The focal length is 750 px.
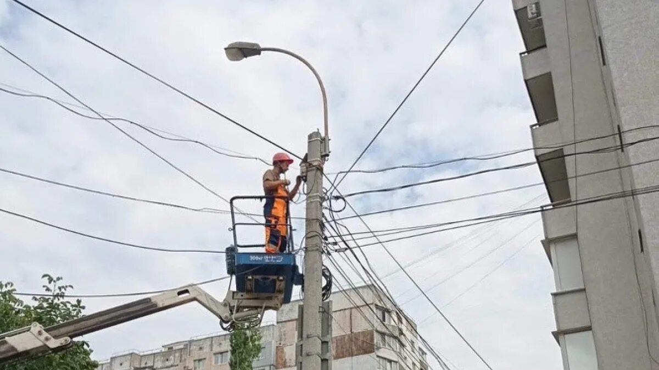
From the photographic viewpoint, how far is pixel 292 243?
11133mm

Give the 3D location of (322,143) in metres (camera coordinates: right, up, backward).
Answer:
(-0.11, 0.59, -10.70)

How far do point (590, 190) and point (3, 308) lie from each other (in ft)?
41.8

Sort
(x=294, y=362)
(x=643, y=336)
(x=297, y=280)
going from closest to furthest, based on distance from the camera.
(x=297, y=280), (x=643, y=336), (x=294, y=362)

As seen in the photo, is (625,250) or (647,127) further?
(625,250)

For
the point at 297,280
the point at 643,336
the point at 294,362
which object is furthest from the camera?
the point at 294,362

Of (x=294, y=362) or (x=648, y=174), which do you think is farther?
(x=294, y=362)

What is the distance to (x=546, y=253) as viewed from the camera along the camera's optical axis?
18.6 metres

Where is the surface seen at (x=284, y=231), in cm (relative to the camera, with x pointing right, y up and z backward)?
(-65, -68, -1091)

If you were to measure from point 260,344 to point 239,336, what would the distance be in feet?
3.96

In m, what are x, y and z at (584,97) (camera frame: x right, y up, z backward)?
(6.03, 2.06, -17.83)

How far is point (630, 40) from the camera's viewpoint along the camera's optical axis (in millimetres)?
12828

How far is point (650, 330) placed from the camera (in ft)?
46.0

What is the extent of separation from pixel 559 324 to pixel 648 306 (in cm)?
257

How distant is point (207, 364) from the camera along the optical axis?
2297 inches

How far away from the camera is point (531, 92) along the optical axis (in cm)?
2069

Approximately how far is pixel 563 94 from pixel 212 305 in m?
11.1

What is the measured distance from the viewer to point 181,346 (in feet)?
203

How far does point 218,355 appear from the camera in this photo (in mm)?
58469

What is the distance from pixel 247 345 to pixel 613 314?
24.8 feet

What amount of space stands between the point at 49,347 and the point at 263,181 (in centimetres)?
425

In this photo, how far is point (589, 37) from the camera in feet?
60.5

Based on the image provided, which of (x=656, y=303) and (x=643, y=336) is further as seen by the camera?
(x=643, y=336)
